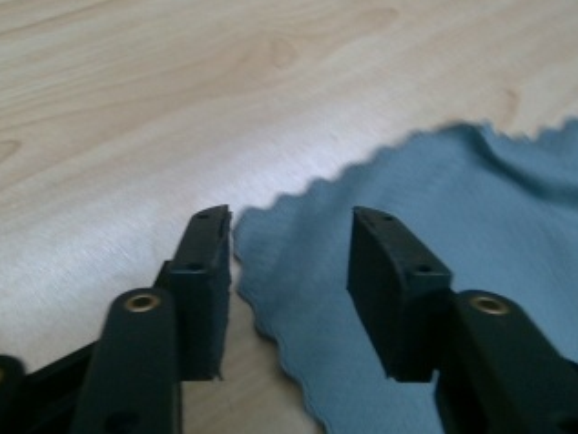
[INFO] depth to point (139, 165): 13.5 cm.
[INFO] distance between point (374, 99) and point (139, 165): 9.5 cm.
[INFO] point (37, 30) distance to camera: 14.6 cm.
